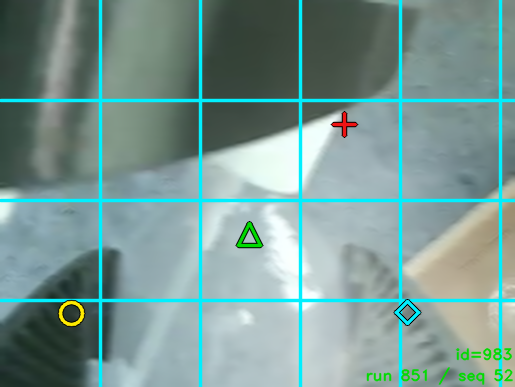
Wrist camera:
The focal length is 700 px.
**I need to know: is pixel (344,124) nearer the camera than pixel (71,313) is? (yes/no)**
No

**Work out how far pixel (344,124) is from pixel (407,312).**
236 mm

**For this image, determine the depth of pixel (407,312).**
106 mm

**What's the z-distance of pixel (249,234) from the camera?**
117 mm

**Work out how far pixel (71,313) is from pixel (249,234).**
31 mm

